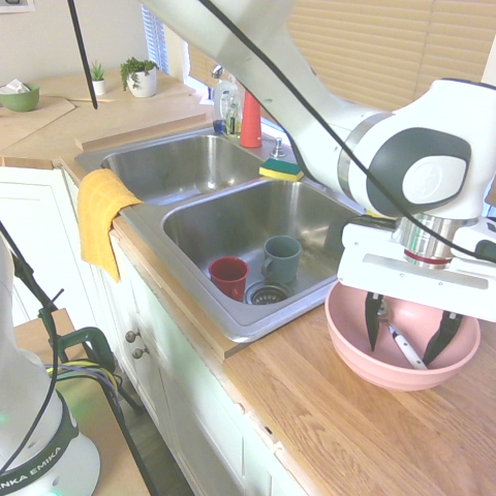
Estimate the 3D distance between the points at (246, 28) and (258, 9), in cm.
1.4
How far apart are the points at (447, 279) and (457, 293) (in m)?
0.02
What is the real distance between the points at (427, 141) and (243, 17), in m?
0.19
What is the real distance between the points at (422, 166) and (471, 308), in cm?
21.2
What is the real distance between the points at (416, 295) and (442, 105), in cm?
22.5
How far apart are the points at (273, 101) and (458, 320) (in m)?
0.34
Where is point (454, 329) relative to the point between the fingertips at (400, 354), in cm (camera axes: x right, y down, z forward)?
4.4, -4.7, -5.9
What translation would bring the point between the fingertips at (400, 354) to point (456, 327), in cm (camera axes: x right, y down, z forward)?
4.5, -5.0, -6.1
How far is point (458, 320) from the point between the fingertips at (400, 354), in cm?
9.9
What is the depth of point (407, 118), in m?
0.37
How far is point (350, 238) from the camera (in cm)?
50.4
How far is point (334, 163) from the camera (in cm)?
40.8
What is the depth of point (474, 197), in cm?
41.6
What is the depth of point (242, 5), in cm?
25.2
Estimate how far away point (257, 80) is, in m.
0.38
